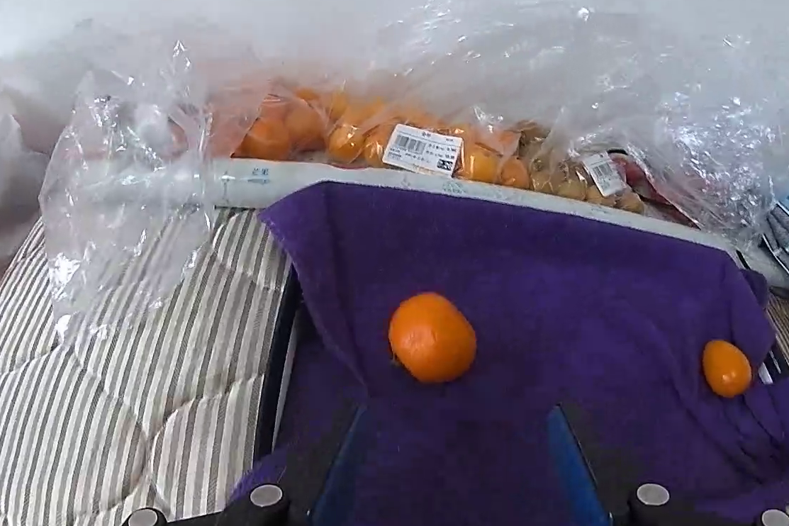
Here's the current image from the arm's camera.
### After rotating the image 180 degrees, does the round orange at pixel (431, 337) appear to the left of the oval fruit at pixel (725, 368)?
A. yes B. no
B

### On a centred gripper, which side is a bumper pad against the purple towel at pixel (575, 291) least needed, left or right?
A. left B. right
A

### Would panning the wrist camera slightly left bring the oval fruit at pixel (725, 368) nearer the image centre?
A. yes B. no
B

